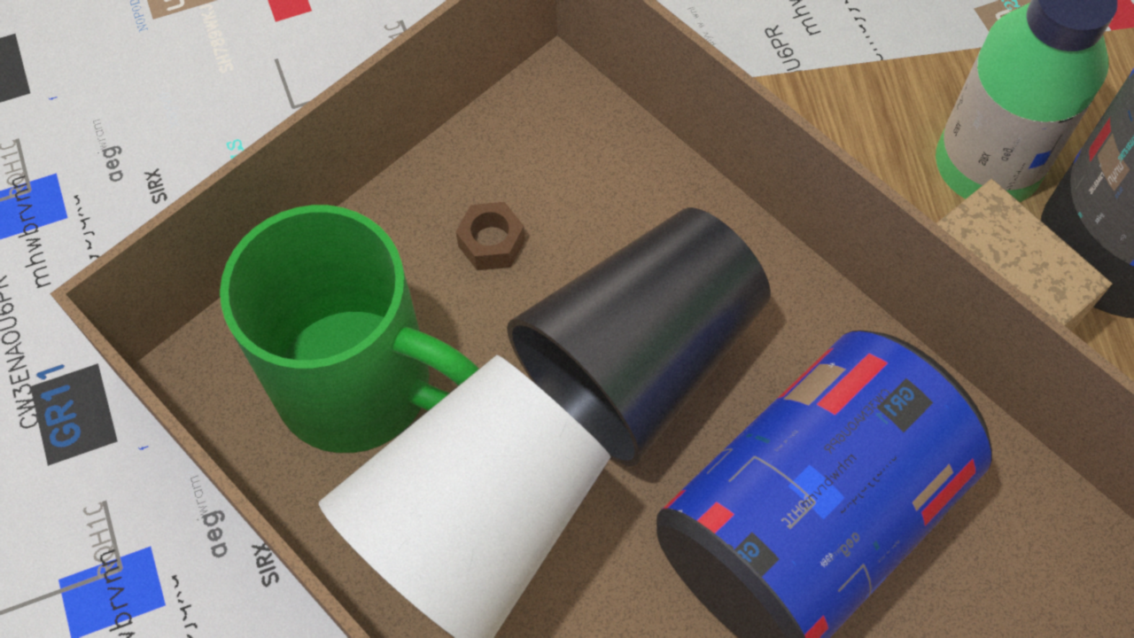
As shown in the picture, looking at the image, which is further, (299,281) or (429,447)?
(299,281)

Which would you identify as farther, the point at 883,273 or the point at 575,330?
the point at 883,273

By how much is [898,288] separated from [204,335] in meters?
0.294

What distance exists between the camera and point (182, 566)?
1.666ft

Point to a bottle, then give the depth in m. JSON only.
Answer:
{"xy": [1025, 96], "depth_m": 0.506}

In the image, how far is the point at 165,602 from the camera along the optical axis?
0.502 m

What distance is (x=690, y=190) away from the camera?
1.894ft

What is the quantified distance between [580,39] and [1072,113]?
0.721 feet

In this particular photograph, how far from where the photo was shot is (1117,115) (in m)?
0.488

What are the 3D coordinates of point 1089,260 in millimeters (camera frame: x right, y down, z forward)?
(218, -24, 534)

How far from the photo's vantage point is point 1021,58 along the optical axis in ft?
1.642

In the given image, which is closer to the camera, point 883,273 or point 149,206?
point 883,273

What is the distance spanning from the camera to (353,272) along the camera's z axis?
0.514m

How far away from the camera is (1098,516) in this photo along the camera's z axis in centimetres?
51.1

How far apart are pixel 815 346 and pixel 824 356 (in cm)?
5.9

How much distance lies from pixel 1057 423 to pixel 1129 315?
0.077m

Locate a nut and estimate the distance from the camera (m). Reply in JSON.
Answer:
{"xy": [485, 220], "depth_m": 0.563}

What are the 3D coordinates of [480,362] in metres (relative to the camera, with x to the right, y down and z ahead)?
(-0.037, 0.019, 0.541)

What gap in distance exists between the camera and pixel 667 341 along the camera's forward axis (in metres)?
0.474
